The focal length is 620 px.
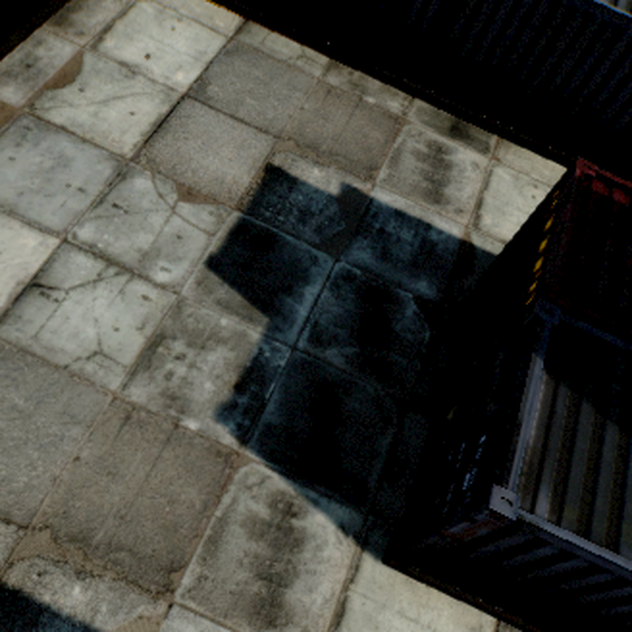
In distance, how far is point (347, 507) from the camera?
834cm

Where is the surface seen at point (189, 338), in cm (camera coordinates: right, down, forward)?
(-189, 35, 913)

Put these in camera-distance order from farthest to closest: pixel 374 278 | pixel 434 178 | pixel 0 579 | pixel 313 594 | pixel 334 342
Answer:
pixel 434 178 > pixel 374 278 > pixel 334 342 > pixel 313 594 > pixel 0 579

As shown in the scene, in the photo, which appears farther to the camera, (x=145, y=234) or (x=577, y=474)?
(x=145, y=234)

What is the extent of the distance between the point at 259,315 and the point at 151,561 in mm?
3941

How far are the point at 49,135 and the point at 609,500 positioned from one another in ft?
32.5

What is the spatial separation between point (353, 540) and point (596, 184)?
578 centimetres

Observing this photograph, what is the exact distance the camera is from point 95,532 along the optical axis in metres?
7.41

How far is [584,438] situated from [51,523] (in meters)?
6.23

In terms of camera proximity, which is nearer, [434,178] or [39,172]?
[39,172]

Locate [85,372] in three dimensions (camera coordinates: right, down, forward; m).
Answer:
(-3.22, 0.81, 8.46)

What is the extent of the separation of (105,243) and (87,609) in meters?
5.33

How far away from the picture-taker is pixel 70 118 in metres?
10.8

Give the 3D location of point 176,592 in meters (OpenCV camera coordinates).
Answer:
(-1.71, 3.38, 7.28)

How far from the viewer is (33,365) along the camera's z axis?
8334 millimetres

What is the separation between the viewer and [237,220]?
10.5 meters

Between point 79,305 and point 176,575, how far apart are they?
4.10 m

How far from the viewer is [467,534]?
6228mm

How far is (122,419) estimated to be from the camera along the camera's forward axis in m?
8.24

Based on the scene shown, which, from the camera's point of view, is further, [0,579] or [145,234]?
[145,234]

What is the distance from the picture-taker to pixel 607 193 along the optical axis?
335 inches

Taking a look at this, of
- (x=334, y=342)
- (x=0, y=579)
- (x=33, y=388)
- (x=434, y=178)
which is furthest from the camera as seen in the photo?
(x=434, y=178)

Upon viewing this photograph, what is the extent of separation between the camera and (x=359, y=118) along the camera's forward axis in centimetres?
1256
